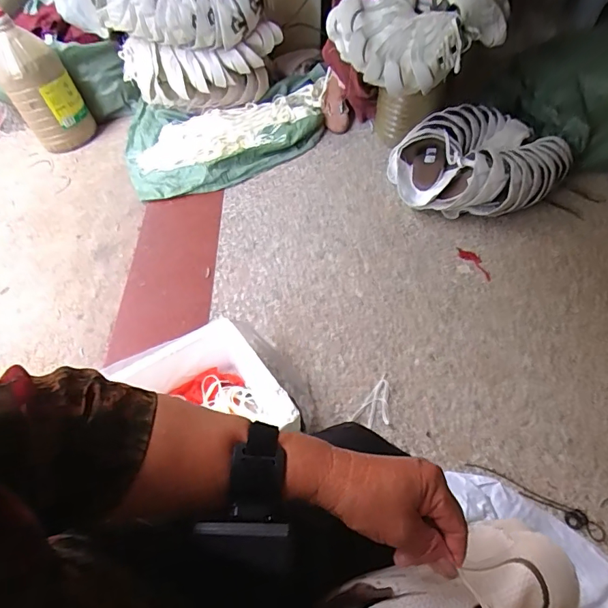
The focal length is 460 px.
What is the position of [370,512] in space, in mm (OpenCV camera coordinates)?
(46, 143, 310)

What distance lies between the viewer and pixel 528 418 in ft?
2.953

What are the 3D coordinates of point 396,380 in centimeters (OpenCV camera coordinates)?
(19.5, 16.0, 95.8)

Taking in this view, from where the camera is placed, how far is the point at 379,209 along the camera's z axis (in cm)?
128.5

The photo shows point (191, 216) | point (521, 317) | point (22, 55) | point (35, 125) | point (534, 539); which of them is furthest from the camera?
point (35, 125)

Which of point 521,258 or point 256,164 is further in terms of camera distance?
point 256,164

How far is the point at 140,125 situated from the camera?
1.649m

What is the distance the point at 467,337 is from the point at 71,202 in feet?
4.016

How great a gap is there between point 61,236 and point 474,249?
115.9 cm

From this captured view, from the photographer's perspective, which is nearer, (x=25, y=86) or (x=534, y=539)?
(x=534, y=539)

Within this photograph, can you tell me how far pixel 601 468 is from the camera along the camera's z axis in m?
0.839

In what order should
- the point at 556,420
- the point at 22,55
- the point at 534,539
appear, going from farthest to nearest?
the point at 22,55 > the point at 556,420 > the point at 534,539

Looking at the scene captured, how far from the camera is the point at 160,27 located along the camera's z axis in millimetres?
1366

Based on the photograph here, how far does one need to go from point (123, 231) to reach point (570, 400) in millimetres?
1175

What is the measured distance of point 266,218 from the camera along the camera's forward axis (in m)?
1.288

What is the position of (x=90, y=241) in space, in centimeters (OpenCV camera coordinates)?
(-59.7, -17.4, 129.8)

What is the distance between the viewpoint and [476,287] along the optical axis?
110.9cm

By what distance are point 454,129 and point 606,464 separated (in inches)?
34.90

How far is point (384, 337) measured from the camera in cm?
102.3

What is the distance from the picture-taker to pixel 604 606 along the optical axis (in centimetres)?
69.4

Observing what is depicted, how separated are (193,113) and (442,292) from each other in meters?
1.003

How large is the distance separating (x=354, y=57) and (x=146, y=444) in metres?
1.117

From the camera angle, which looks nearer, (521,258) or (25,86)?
(521,258)
